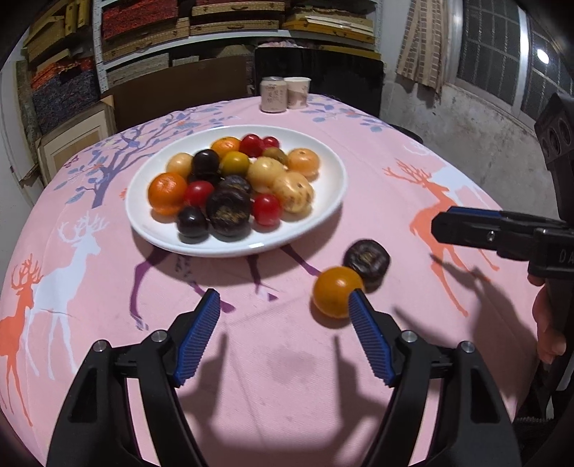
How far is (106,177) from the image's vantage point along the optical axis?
29.3 centimetres

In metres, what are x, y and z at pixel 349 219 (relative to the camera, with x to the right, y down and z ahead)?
(0.071, -0.018, 0.231)

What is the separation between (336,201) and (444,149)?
4.985 ft

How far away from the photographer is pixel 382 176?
293mm

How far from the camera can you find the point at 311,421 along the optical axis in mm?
104

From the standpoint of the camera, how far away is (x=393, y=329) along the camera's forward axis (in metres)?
0.079

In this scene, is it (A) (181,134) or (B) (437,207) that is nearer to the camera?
(B) (437,207)

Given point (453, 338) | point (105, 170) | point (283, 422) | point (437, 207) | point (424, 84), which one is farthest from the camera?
point (424, 84)

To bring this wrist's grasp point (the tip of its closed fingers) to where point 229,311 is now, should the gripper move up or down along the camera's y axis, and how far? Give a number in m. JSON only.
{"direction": "down", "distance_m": 0.022}

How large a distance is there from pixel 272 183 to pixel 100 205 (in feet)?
0.854

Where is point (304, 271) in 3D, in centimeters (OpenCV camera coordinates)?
(1.8, 3.0, 18.7)

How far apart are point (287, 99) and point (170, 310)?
0.553 meters

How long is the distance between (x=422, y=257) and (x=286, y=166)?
185 millimetres

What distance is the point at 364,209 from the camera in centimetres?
24.3

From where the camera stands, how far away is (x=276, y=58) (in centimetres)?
97.3

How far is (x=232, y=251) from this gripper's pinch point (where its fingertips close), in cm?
5.0

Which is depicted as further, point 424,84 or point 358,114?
point 424,84

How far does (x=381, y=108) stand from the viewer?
1.491 metres

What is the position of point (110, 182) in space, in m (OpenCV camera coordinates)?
(-0.294, -0.092, 0.280)

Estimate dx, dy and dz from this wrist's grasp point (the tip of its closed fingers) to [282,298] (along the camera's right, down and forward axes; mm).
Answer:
(-1, 14, 39)

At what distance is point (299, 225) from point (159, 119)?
566 millimetres

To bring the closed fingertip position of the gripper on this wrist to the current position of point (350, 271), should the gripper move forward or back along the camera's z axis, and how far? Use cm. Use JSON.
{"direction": "forward", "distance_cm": 1.9}

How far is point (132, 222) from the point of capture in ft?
0.553

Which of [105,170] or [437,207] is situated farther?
[105,170]

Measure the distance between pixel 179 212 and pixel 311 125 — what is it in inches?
14.08

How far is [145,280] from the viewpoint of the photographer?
0.171 meters

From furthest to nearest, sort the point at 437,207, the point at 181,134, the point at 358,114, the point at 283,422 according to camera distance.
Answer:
the point at 358,114
the point at 181,134
the point at 437,207
the point at 283,422
